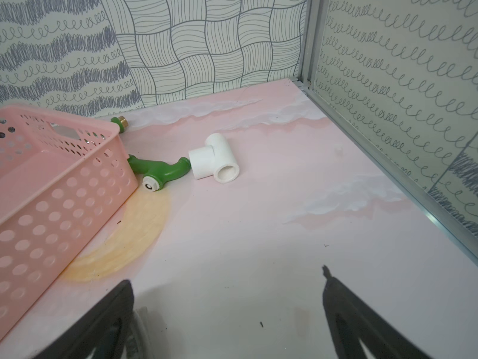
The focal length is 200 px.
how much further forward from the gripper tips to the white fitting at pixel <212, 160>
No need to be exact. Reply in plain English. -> 18 cm from the fingertips.
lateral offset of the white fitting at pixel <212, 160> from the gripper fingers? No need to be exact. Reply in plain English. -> Looks like 2 cm to the left.
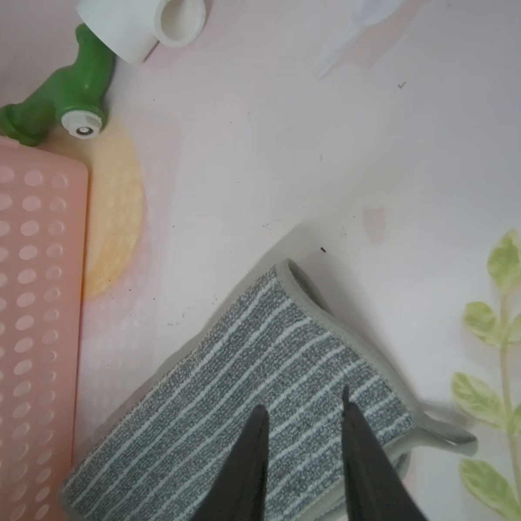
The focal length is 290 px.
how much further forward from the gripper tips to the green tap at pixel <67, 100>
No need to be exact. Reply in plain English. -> 15 cm from the fingertips.
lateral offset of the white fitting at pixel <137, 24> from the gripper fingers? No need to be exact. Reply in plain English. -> Looks like 10 cm to the left.
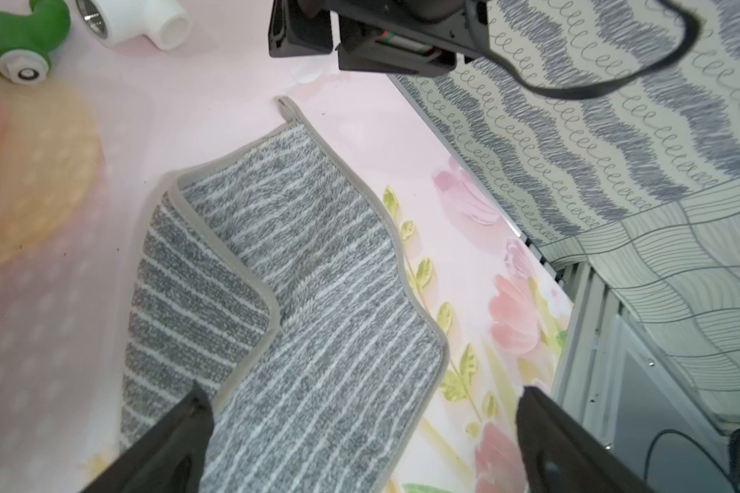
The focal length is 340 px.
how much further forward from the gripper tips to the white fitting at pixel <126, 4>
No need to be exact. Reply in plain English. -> 20 cm from the fingertips.
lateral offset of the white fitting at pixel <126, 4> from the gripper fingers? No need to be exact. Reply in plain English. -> Looks like 16 cm to the left.
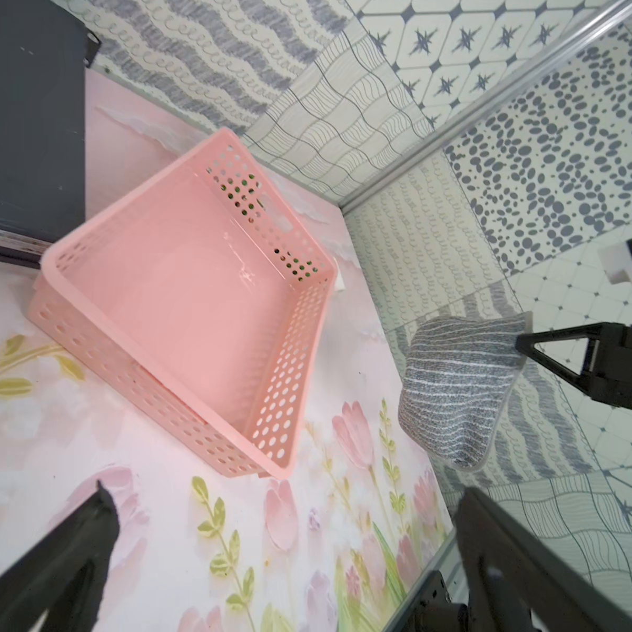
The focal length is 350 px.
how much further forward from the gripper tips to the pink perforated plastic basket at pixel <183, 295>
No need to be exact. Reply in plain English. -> 31 cm from the fingertips.
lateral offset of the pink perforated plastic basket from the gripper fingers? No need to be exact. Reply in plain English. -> Looks like 12 cm to the left.
